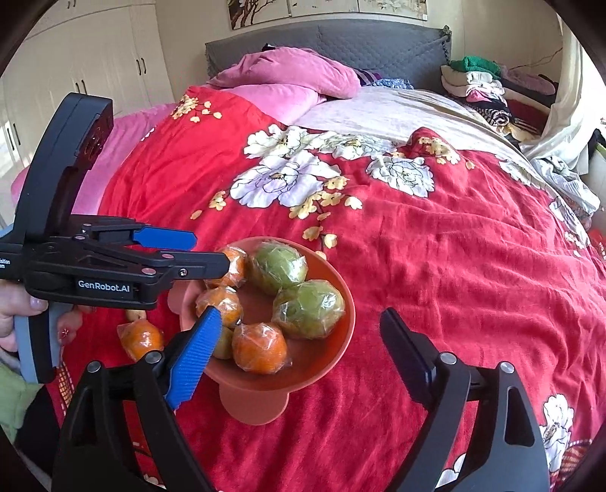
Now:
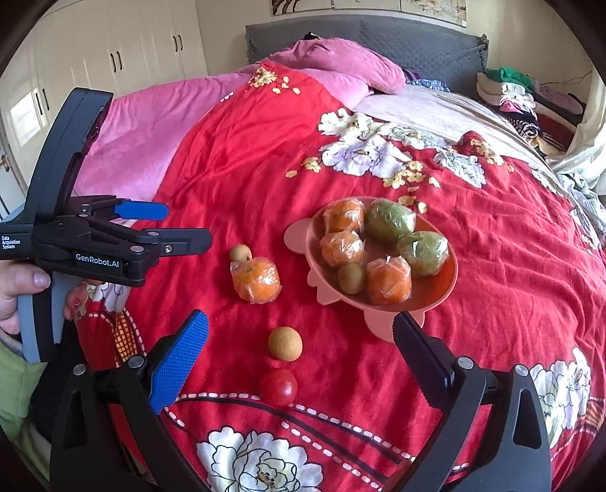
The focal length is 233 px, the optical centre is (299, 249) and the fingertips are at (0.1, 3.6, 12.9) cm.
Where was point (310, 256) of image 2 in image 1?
[184, 317]
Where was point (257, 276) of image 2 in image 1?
[134, 340]
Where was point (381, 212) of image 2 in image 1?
[257, 261]
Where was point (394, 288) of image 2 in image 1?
[253, 363]
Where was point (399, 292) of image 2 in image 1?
[261, 367]
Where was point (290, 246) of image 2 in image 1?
[170, 306]
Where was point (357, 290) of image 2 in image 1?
[226, 357]
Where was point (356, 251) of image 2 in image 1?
[227, 311]
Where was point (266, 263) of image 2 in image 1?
[143, 326]
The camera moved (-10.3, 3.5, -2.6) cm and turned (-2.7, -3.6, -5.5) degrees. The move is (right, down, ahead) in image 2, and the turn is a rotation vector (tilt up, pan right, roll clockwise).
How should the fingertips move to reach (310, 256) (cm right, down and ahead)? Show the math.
Same point in image 1: (184, 317)
Lens distortion: too large to triangulate
Depth ≈ 21.1 cm
Right of the camera = (x − centre x) × depth / focal length = (310 − 299) × 21.1 / 233 = 1.0 cm
Down from the camera = (y − centre y) × depth / focal length = (256 − 249) × 21.1 / 233 = 0.6 cm
From the fingertips = (right, down, depth) − fingertips = (1.0, 0.6, 21.1) − (0.1, 3.6, 12.9) = (0.9, -3.0, 8.2) cm
Between the fingers? no
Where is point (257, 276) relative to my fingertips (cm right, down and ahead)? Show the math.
Same point in image 1: (134, 340)
Lens distortion: too large to triangulate
Depth ≈ 18.7 cm
Right of the camera = (x − centre x) × depth / focal length = (257 − 299) × 18.7 / 233 = -3.4 cm
Down from the camera = (y − centre y) × depth / focal length = (276 − 249) × 18.7 / 233 = 2.2 cm
From the fingertips = (right, down, depth) − fingertips = (-3.4, 2.2, 18.7) − (0.1, 3.6, 12.9) = (-3.5, -1.4, 5.8) cm
Between the fingers? no
